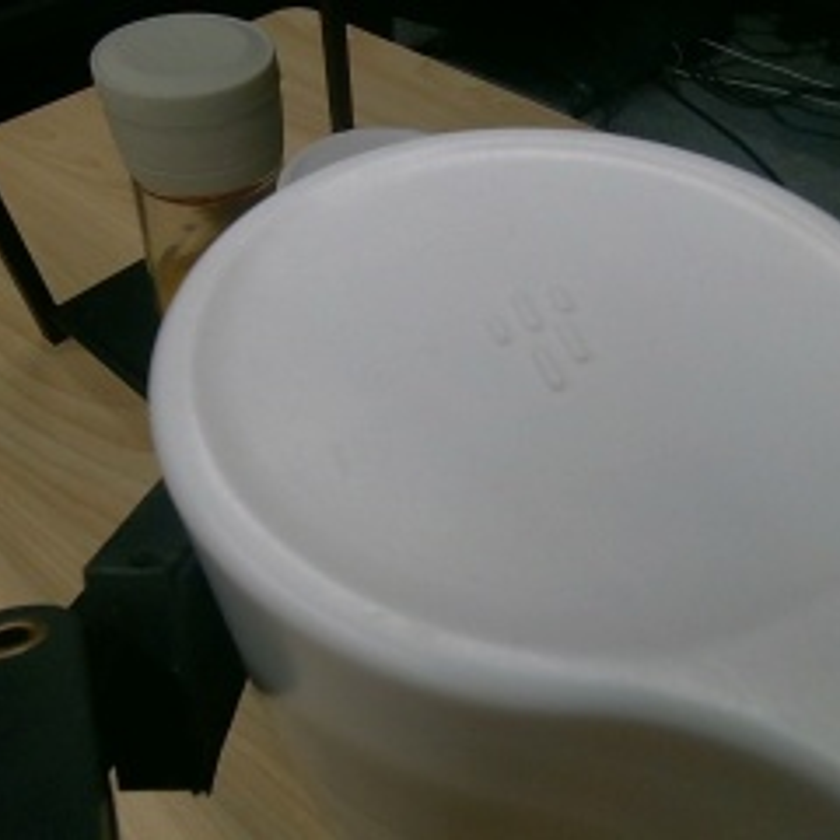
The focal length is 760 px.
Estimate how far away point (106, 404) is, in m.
0.342
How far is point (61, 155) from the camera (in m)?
0.470
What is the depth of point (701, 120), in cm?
171.7
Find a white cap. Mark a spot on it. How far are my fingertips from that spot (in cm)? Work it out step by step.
Where the fingertips would meet: pixel (492, 478), depth ≈ 11.2 cm
White cap: pixel (183, 68), depth ≈ 22.9 cm
Forward = object depth − fingertip depth = 22.9 − 11.2 = 11.7 cm
Right of the fingertips ≈ -8.4 cm
Down from the fingertips ≈ -11.5 cm
Total distance = √(forward² + right² + down²) = √(11.7² + (-8.4)² + (-11.5)²) = 18.4 cm
